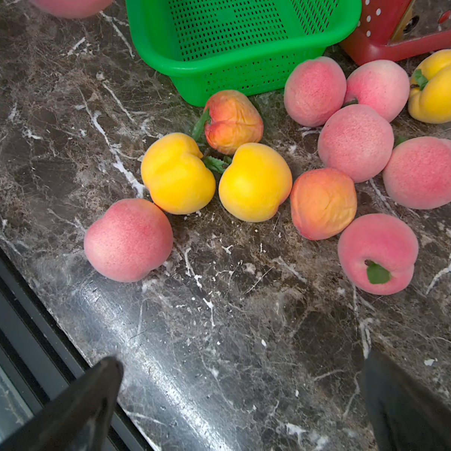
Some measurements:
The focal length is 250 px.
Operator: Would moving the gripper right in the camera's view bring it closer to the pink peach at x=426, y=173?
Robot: Yes
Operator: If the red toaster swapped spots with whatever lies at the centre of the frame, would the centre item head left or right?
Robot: Right
